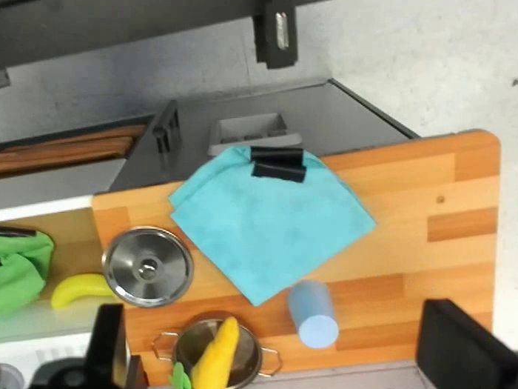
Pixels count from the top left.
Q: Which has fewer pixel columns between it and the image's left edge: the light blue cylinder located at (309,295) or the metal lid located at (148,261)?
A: the metal lid
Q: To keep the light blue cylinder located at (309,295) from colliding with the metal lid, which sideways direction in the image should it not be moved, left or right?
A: left
